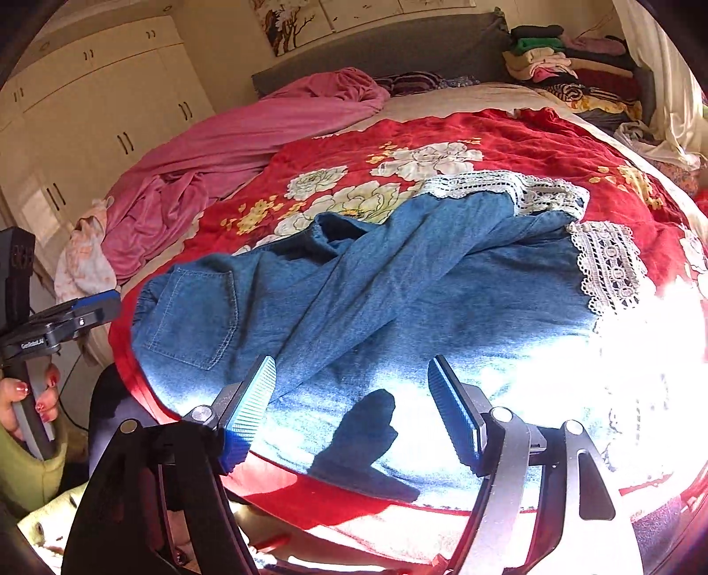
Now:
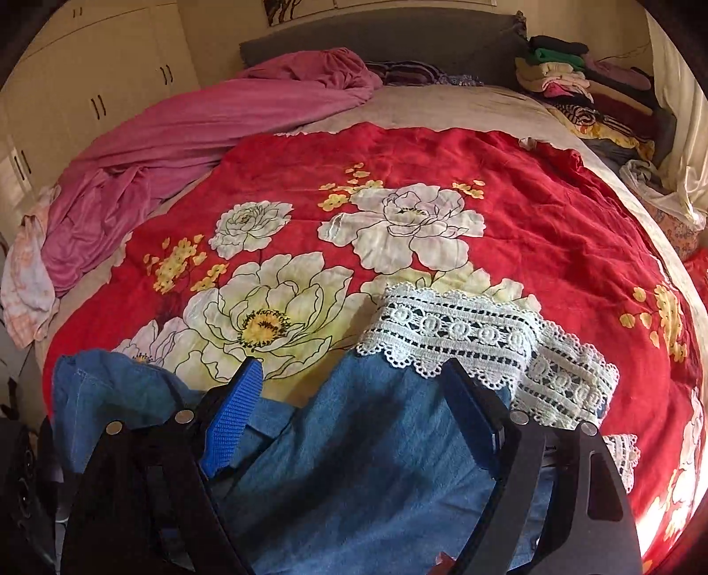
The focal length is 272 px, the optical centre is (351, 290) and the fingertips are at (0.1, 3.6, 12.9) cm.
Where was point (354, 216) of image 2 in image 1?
[393, 161]
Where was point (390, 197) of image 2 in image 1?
[415, 151]
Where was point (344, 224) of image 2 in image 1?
[388, 166]
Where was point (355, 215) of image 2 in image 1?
[394, 161]
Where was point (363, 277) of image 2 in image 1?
[408, 184]
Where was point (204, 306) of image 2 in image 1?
[293, 221]
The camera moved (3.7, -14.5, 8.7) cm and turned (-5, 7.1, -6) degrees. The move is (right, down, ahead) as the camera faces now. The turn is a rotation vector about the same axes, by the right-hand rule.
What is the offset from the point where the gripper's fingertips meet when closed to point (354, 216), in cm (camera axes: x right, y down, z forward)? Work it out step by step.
Match in image 1: (393, 161)
Lens distortion: too large to triangulate
Depth by eye ≈ 28.3 cm
Right of the camera ≈ 0.3 cm
Down from the camera ≈ -7.9 cm
From the fingertips = (right, down, depth) - fingertips = (0.3, -7.9, 28.3) - (0.1, 3.6, 12.9) = (0.2, -11.5, 15.4) cm
Between the fingers? no
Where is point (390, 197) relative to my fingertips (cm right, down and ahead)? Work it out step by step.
Match in image 1: (415, 151)
Lens distortion: too large to triangulate
Depth by eye ≈ 30.1 cm
Right of the camera ≈ 4.5 cm
Down from the camera ≈ -10.8 cm
From the fingertips = (right, down, depth) - fingertips = (4.5, -10.8, 30.1) - (0.1, 3.6, 12.9) = (4.4, -14.4, 17.2) cm
Between the fingers? no
